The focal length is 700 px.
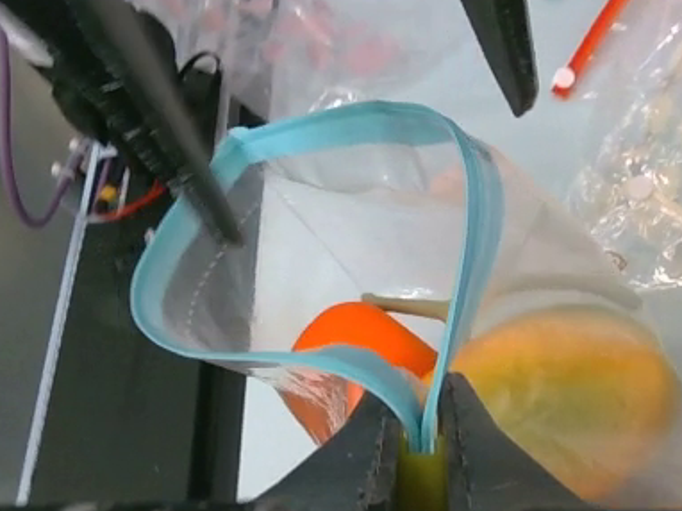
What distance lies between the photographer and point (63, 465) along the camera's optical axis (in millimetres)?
504

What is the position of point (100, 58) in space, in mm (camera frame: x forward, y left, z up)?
(162, 51, 41)

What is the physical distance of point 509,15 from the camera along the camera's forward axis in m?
0.167

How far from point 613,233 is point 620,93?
4.72 inches

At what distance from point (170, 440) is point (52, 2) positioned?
384 mm

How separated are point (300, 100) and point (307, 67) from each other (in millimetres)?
42

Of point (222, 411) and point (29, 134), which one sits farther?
point (29, 134)

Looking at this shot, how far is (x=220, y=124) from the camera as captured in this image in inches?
25.60

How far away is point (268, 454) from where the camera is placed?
46.9cm

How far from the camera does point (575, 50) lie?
0.582 metres

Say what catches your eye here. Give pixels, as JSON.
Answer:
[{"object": "thin light-blue zipper strip", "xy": [316, 138]}]

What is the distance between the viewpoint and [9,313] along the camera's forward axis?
599 millimetres

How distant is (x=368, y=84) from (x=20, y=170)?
1.078ft

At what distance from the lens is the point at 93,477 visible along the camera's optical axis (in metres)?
0.491

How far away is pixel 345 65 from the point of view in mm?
652

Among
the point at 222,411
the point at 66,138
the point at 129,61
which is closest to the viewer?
the point at 129,61

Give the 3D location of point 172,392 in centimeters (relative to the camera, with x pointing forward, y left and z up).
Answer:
(51.1, 11.9, -9.9)

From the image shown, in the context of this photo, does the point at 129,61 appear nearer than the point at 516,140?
Yes
